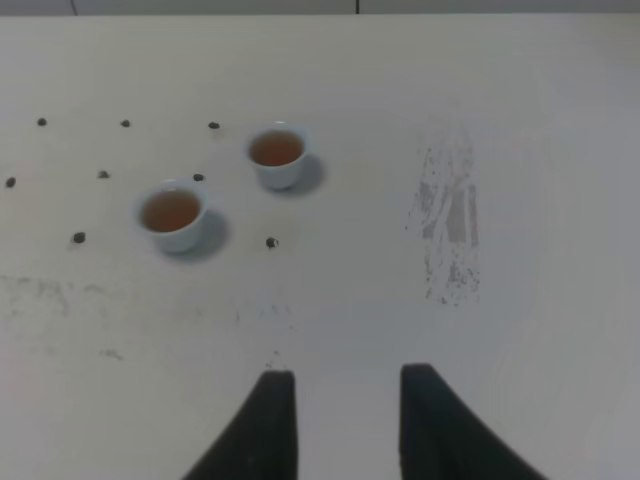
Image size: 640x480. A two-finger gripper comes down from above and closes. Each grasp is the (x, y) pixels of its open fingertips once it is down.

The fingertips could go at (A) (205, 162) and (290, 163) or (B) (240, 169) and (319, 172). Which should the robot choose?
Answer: B

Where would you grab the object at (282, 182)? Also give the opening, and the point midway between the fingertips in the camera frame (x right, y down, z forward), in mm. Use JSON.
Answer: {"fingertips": [[234, 176], [325, 163]], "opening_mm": 78, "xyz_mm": [-33, -63, 512]}

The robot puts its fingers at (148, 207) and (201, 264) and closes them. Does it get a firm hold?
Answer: Yes

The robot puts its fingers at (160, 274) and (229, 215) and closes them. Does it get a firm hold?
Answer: Yes

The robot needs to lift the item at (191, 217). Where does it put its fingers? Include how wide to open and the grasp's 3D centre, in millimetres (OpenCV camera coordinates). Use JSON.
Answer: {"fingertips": [[127, 248], [227, 215]], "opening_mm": 80, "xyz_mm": [-110, -10, 475]}

